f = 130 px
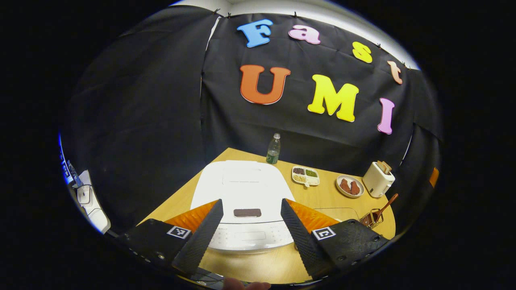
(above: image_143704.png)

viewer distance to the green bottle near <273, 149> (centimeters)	56.8
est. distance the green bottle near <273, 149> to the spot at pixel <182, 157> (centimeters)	62.0
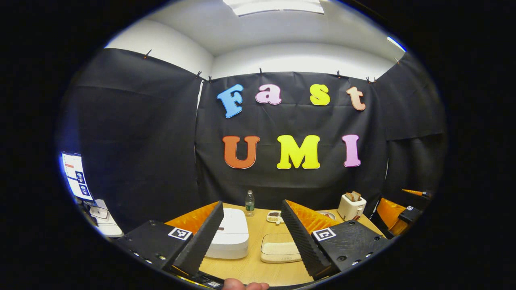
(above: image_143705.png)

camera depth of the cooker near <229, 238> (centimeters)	31.2
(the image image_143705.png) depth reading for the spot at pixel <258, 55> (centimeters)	138.7
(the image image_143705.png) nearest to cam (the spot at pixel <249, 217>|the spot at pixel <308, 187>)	spot at pixel <249, 217>
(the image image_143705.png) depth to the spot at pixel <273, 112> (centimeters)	98.3
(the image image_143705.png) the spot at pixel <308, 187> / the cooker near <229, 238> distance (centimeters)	73.7
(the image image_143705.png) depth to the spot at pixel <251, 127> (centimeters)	101.8
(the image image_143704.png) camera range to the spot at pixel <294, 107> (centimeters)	71.1
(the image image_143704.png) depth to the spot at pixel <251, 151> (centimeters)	87.5
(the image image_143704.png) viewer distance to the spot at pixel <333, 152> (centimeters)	73.9
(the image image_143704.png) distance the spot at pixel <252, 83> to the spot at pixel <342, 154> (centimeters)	77.2
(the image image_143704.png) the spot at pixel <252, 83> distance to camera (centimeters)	69.4
